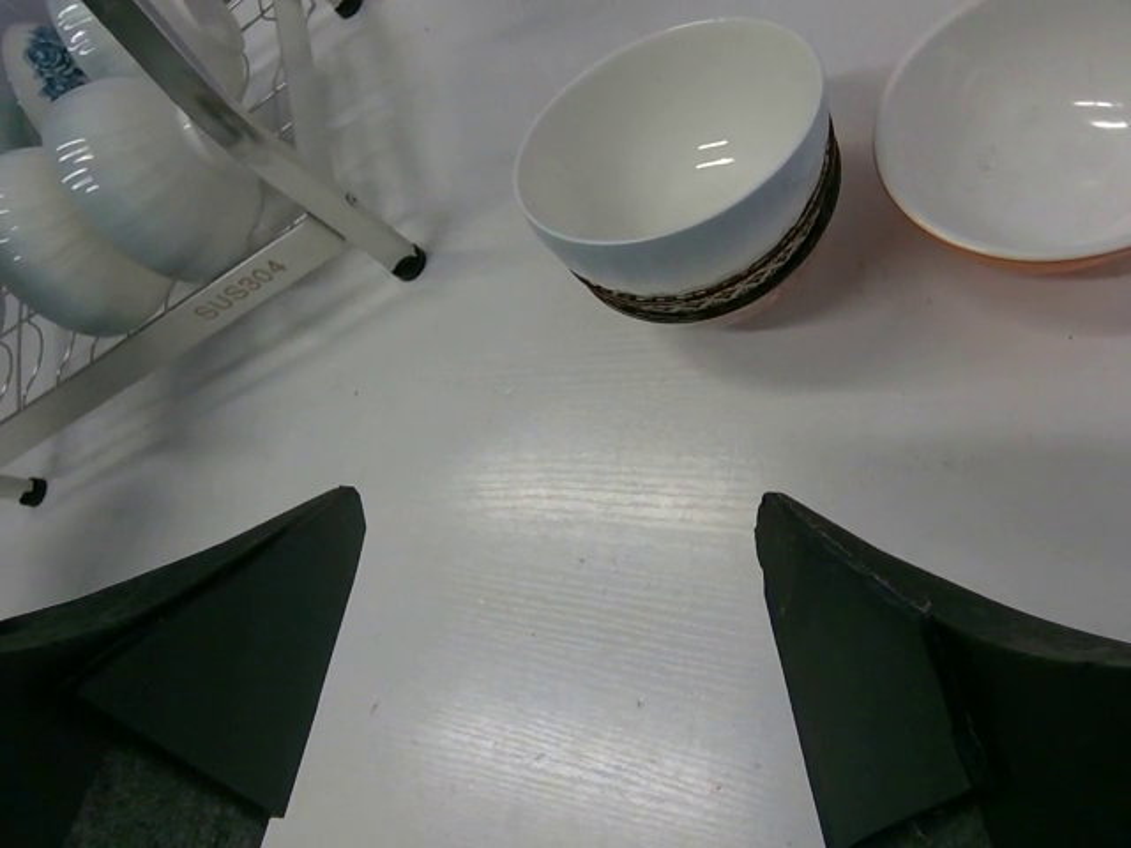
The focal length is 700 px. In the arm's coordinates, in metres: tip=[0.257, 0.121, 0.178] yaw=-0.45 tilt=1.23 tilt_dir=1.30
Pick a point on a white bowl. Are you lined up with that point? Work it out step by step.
White bowl: pixel (1002, 131)
Going straight down, the gripper lands at: (751, 574)
Gap right in the picture ≈ 0.121 m
Gap up in the picture ≈ 0.179 m
Picture right, in the arm's axes = (cos(yaw), sin(yaw)) = (cos(-0.45), sin(-0.45)) = (0.900, -0.435)
Picture up, in the arm's axes = (-sin(yaw), cos(yaw)) = (0.435, 0.900)
Move = gap right × picture right + gap up × picture up = 0.121 × (0.900, -0.435) + 0.179 × (0.435, 0.900) = (0.187, 0.108) m
Goal = tip + move = (0.257, 0.121) + (0.187, 0.108) = (0.444, 0.229) m
Length of the move = √(0.187² + 0.108²) = 0.216 m
Lined up (within 0.02 m)? 0.216 ≥ 0.02, so no
